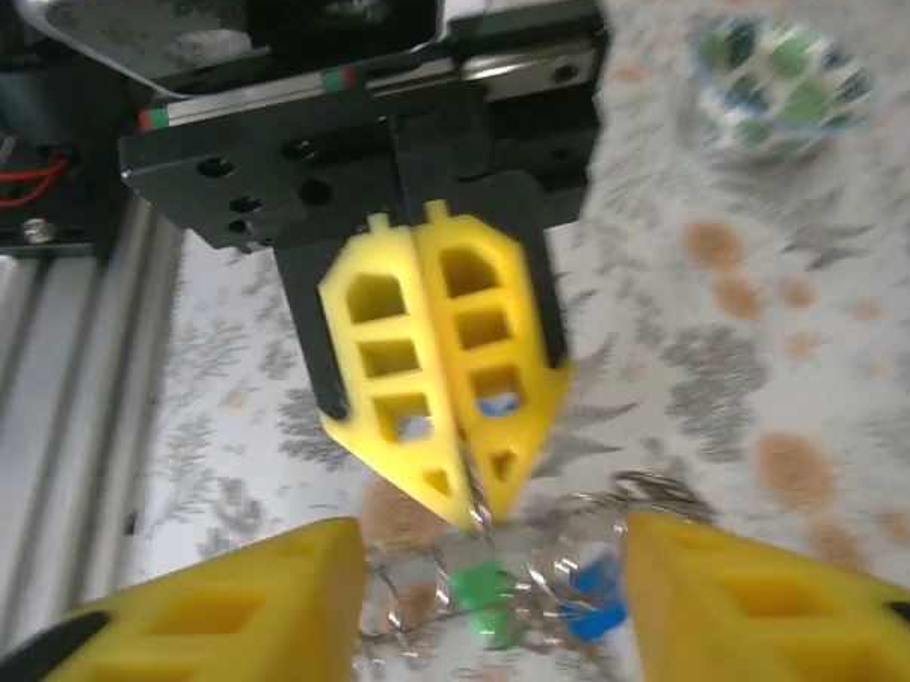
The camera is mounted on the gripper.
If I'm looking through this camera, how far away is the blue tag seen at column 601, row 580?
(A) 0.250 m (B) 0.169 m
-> A
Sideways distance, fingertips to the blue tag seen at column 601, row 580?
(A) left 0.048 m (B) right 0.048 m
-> B
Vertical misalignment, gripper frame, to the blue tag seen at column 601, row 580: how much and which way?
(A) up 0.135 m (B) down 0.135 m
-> B
